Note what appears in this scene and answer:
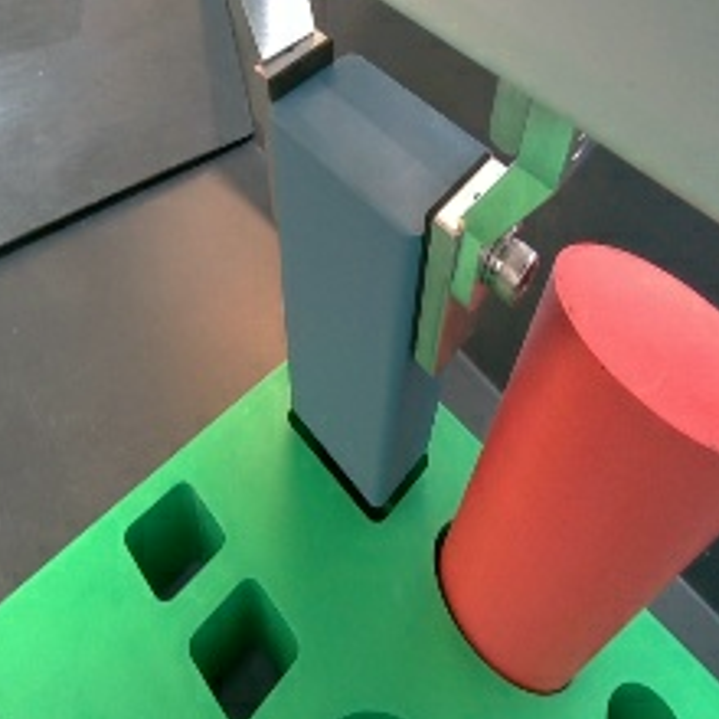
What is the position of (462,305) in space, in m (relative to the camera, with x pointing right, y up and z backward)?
(0.025, 0.010, -0.125)

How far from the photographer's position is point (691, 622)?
9.47 inches

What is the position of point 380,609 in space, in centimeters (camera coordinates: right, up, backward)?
(0.7, -6.5, -17.5)

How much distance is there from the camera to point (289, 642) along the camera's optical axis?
6.90 inches

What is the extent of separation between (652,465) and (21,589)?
0.601 feet

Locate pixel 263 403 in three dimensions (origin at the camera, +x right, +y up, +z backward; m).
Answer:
(-0.040, -0.014, -0.213)

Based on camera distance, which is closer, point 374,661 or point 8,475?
point 374,661

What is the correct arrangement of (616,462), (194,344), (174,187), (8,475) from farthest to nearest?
1. (174,187)
2. (194,344)
3. (8,475)
4. (616,462)

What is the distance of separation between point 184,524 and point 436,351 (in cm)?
12.9

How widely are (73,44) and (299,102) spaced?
289 mm

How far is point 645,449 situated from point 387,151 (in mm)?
72

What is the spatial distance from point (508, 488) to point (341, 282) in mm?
61

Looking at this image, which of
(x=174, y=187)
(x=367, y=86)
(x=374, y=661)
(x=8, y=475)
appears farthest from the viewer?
(x=174, y=187)

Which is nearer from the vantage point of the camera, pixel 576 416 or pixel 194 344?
pixel 576 416

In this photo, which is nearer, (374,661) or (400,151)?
(400,151)

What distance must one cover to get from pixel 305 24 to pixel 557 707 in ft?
0.564

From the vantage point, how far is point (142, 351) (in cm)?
28.1

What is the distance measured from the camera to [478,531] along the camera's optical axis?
155 millimetres

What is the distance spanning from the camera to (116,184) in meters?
0.339

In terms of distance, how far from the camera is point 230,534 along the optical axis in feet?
0.594

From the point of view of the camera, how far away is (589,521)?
11.7 centimetres

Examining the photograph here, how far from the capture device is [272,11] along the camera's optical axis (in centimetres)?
12.3

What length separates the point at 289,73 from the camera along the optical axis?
126 millimetres
